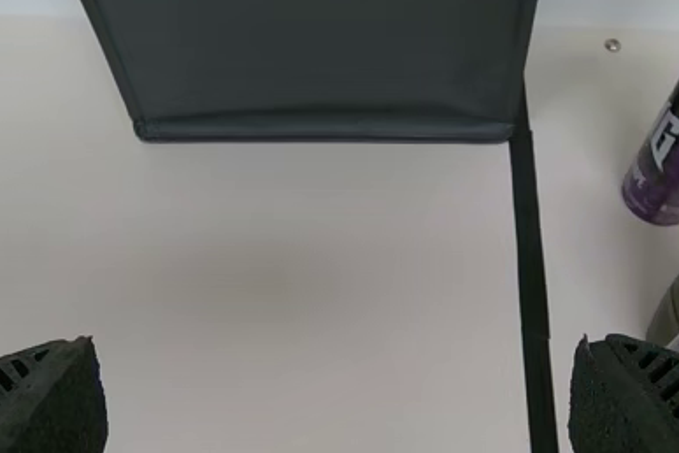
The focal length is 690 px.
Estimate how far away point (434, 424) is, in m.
0.443
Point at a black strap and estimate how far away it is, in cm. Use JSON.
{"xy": [523, 179], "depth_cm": 52.4}
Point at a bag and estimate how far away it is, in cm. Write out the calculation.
Pixel: (258, 14)
Opposite edges: (90, 16), (532, 16)
Size in pixels = 532 − 90 = 442 px
Actual size ≈ 28.0 cm
Distance = focal length × actual size / size in pixels = 690 × 28.0 / 442 = 43.7 cm
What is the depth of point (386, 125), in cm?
51.9
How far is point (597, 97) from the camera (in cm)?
56.0
